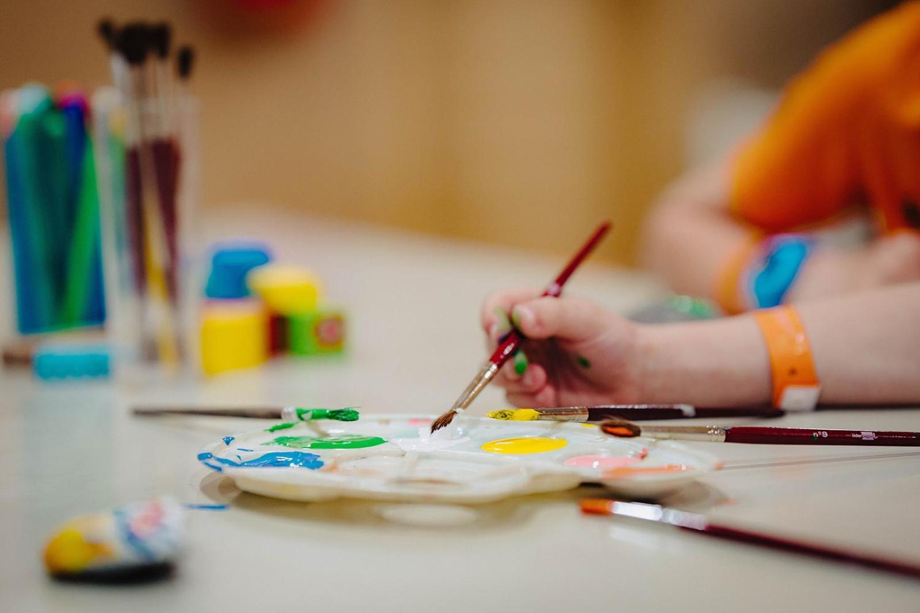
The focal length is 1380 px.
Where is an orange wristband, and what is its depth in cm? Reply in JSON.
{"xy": [789, 358], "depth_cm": 68.5}
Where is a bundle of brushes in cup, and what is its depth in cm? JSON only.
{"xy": [147, 191], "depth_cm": 78.3}
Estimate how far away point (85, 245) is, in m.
0.89
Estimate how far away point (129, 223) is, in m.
0.79
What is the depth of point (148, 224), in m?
0.79
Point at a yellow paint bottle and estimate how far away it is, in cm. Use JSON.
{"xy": [233, 335], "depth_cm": 83.6}
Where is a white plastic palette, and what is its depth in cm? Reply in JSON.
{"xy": [444, 459], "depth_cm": 58.1}
